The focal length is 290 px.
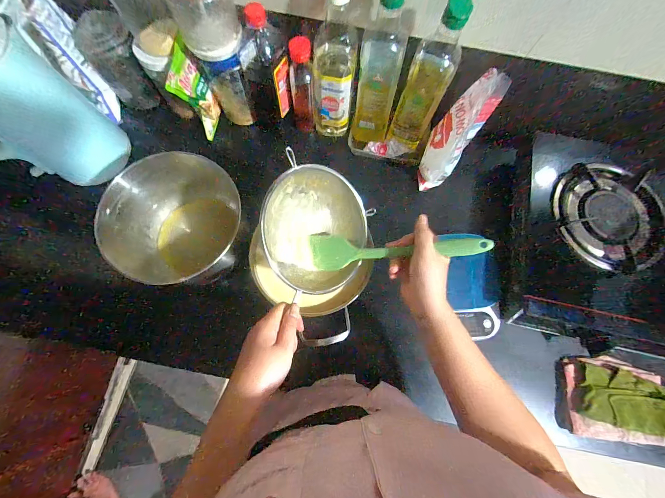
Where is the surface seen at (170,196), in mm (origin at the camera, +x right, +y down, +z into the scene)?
(-320, -104, 576)

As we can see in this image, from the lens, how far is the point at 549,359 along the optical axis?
0.55 metres

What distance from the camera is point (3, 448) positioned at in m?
0.72

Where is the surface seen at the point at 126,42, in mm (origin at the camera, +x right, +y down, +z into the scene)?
(-387, -389, 547)

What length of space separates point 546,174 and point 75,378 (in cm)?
136.6

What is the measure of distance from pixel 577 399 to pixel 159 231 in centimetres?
83.9

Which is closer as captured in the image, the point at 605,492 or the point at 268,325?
the point at 268,325

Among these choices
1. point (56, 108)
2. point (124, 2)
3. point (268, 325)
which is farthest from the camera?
point (56, 108)

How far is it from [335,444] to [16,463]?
1019mm

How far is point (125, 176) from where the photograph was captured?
0.48 metres

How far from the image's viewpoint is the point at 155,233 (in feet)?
1.89

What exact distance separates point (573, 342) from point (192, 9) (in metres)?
0.83

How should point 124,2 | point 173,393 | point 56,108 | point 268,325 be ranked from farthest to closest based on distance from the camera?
point 173,393 > point 56,108 > point 124,2 > point 268,325

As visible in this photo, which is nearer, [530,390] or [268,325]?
[268,325]

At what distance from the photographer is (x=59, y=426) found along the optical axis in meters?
0.84

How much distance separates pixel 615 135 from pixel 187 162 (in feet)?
2.49

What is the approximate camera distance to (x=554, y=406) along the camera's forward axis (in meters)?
0.53

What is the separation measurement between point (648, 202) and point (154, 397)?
176.7 cm

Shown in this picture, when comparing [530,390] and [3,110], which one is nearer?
[3,110]

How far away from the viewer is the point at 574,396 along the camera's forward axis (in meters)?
0.51

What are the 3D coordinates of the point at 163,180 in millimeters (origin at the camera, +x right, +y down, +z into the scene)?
(-317, -128, 546)

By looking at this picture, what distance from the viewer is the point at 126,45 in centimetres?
55.0

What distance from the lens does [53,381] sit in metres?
0.85
